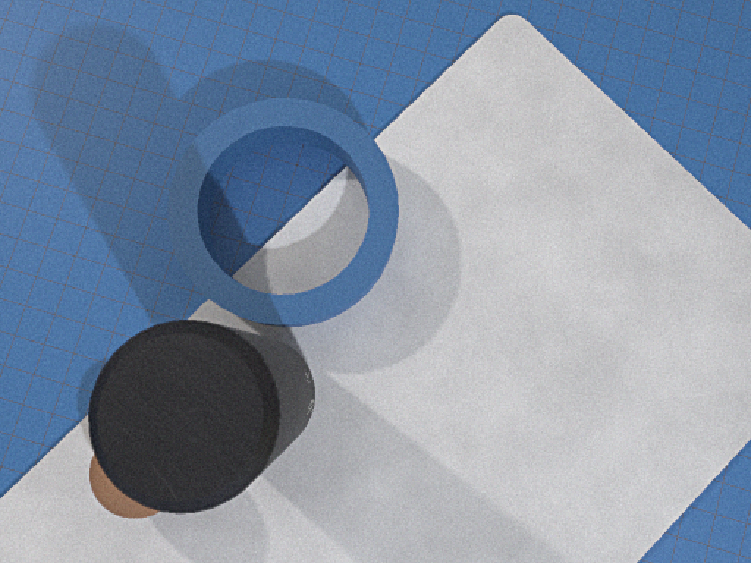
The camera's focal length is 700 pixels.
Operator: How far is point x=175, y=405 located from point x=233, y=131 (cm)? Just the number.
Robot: 16
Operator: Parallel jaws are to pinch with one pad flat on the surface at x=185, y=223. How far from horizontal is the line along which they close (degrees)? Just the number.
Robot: 90
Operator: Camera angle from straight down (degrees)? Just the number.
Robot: 7
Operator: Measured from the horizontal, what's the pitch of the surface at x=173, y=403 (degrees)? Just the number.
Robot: 0
